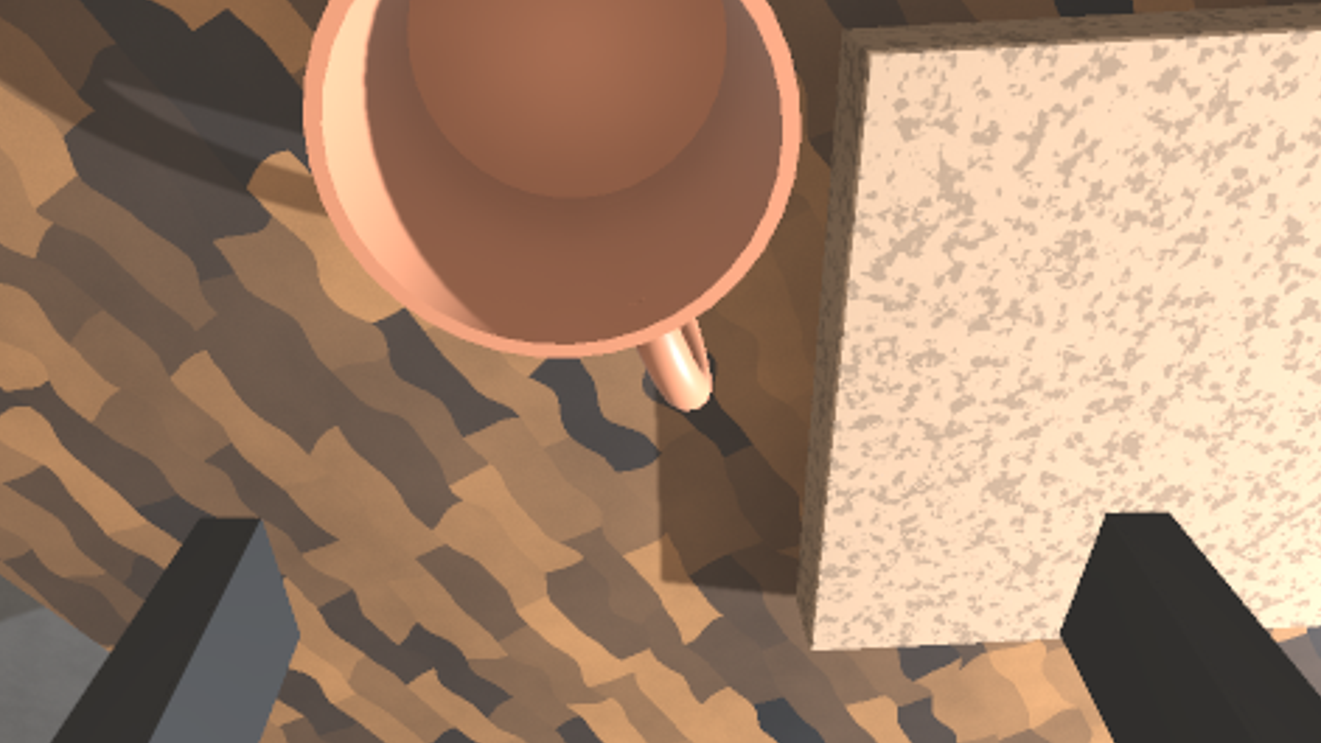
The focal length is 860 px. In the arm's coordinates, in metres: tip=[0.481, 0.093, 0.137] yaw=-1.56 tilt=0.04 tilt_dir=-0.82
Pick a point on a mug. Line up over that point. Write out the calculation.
Mug: at (556, 116)
Going straight down, the gripper lands at: (651, 318)
Gap right in the image ≈ -0.021 m
Gap up in the image ≈ 0.022 m
Image right, in the arm's axes = (cos(yaw), sin(yaw)) = (cos(-1.56), sin(-1.56)) = (0.011, -1.000)
Image up, in the arm's axes = (-sin(yaw), cos(yaw)) = (1.000, 0.011)
Move = gap right × image right + gap up × image up = -0.021 × (0.011, -1.000) + 0.022 × (1.000, 0.011) = (0.022, 0.021) m
Goal = tip + move = (0.481, 0.093) + (0.022, 0.021) = (0.503, 0.114) m
Length of the move = √(0.022² + 0.021²) = 0.030 m
Lined up before the move (within 0.02 m)? 0.030 ≥ 0.02, so no
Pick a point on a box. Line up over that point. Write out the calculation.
Box: at (1176, 287)
Going straight down, the gripper lands at: (651, 318)
Gap right in the image ≈ 0.137 m
Gap up in the image ≈ -0.020 m, ignoring height (the point only appears above the landing spot because of the viewpoint)
Image right, in the arm's axes = (cos(yaw), sin(yaw)) = (cos(-1.56), sin(-1.56)) = (0.011, -1.000)
Image up, in the arm's axes = (-sin(yaw), cos(yaw)) = (1.000, 0.011)
Move = gap right × image right + gap up × image up = 0.137 × (0.011, -1.000) + (-0.020) × (1.000, 0.011) = (-0.018, -0.137) m
Goal = tip + move = (0.481, 0.093) + (-0.018, -0.137) = (0.463, -0.044) m
Length of the move = √((-0.018)² + (-0.137)²) = 0.138 m
Lined up before the move (within 0.02 m)? 0.138 ≥ 0.02, so no
